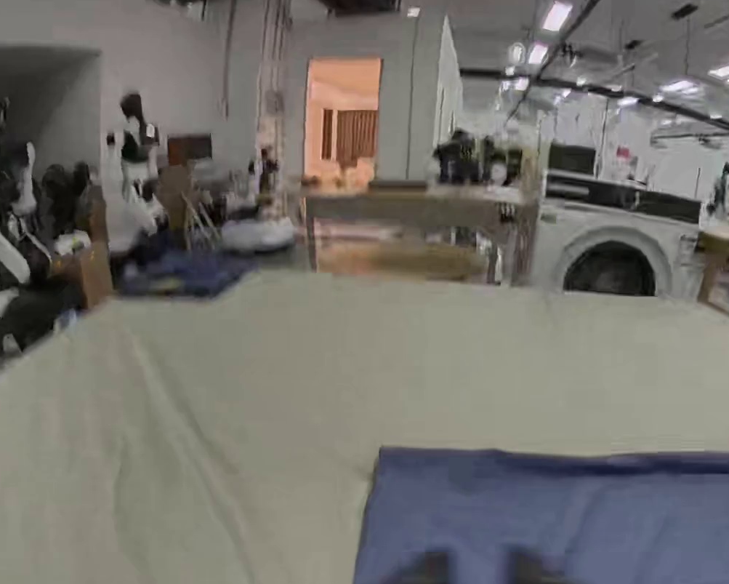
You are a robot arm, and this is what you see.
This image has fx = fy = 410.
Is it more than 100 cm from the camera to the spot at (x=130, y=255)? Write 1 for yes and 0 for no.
1
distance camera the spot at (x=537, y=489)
~31.1 cm
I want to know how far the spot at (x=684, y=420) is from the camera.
~38.9 cm
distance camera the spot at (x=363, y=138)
~646.1 cm
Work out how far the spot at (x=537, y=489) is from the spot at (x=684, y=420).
~26.0 cm
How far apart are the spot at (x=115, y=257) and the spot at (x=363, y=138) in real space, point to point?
~435.3 cm
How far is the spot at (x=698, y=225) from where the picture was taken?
~109.3 cm
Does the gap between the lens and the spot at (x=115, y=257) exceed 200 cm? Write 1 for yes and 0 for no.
1
